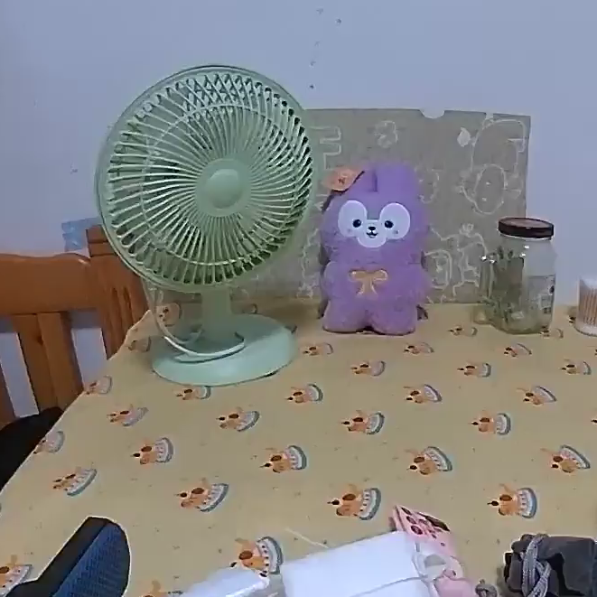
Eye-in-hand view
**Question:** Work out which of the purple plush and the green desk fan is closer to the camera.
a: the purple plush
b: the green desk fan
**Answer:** b: the green desk fan

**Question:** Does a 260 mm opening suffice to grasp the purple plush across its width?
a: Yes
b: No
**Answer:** a: Yes

